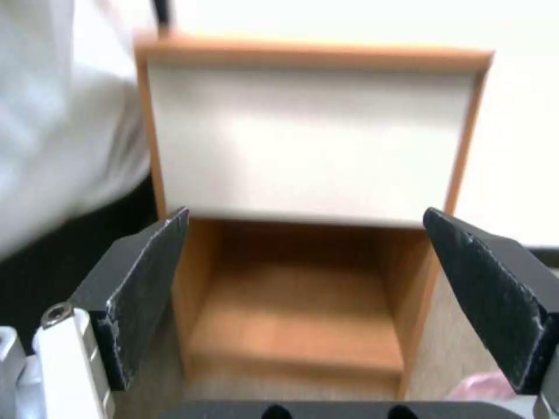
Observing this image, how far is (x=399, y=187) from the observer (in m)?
0.339

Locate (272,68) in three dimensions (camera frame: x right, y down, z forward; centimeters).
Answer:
(-0.8, -11.1, 29.8)

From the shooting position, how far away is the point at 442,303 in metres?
0.656

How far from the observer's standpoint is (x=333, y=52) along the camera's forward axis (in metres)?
0.276

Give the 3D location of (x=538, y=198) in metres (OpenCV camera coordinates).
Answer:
(0.624, -0.018, 0.674)

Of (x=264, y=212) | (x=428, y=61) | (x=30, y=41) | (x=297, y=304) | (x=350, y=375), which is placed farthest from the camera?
(x=297, y=304)

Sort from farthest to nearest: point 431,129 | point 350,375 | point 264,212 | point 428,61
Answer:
point 350,375 > point 264,212 > point 431,129 > point 428,61

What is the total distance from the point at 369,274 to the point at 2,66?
1.938ft

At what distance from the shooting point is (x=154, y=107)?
1.063 ft

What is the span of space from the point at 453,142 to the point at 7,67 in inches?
15.34

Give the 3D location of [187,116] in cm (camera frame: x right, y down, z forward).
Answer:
(-10.6, -7.9, 32.5)

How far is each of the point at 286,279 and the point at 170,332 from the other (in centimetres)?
25.2

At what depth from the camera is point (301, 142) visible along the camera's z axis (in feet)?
1.072

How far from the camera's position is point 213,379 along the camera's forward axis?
0.512 meters

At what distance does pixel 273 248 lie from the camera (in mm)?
666

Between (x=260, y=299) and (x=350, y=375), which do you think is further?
(x=260, y=299)

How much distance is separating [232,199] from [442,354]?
0.492m

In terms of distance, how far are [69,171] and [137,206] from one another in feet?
0.493

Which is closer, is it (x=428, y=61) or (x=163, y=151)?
(x=428, y=61)

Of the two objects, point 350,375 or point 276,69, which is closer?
point 276,69

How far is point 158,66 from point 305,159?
18.0 cm

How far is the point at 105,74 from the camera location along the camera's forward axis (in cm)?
34.1

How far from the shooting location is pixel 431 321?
2.031 ft
